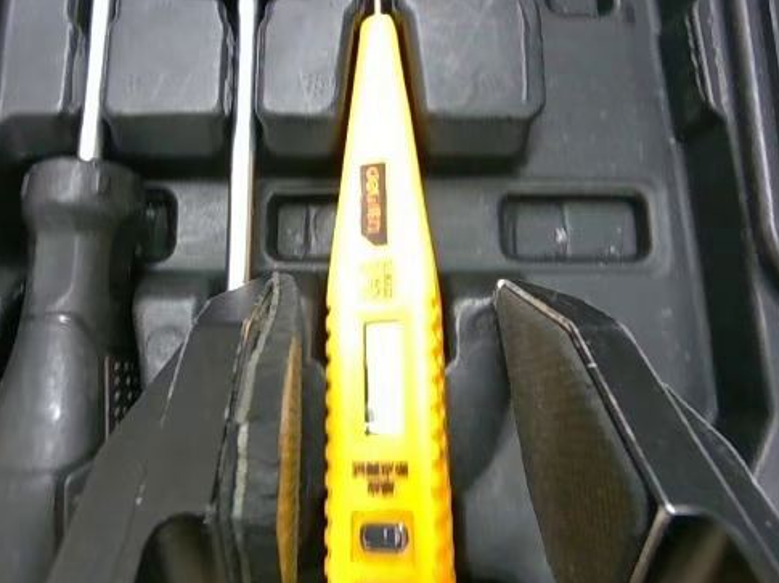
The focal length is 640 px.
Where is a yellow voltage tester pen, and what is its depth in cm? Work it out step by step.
Position in the image: (379, 191)
Endpoints: (328, 298), (439, 298)
Span in the image = 439 - 328 = 111 px
True span ≈ 1.7 cm
Depth = focal length · true span / span in the image = 640 · 1.7 / 111 = 9.8 cm
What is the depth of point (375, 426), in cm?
8.9
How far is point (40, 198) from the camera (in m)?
0.095
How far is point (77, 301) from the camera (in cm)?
9.3
